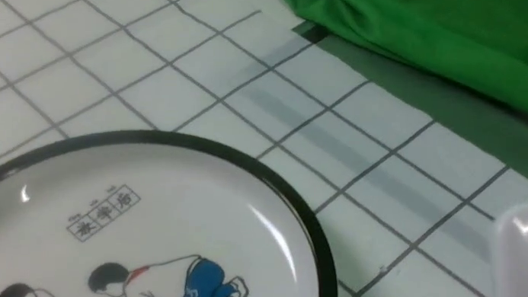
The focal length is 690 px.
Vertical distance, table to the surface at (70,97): 0 millimeters
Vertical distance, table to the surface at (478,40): 22 millimeters
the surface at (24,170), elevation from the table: 21 millimeters
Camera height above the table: 269 millimeters
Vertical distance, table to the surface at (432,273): 0 millimeters
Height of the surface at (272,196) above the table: 19 millimeters
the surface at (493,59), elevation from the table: 21 millimeters
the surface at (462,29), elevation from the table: 23 millimeters
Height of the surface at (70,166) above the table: 16 millimeters
